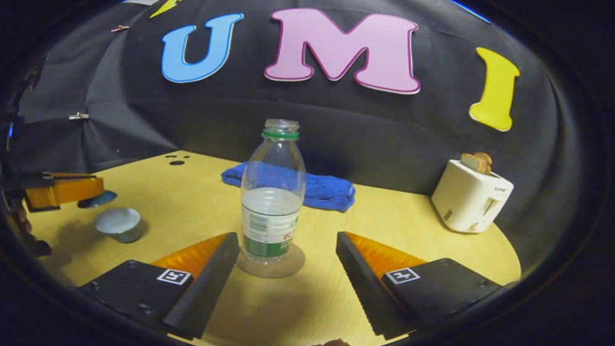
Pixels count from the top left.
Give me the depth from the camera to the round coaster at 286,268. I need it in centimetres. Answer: Around 22.0 cm
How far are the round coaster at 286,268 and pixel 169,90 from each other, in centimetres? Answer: Around 63.5 cm
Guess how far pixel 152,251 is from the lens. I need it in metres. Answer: Around 0.187 m
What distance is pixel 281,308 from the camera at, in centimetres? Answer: Around 16.2 cm
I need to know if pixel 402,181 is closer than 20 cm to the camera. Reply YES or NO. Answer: NO
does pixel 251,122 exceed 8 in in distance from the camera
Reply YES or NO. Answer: YES
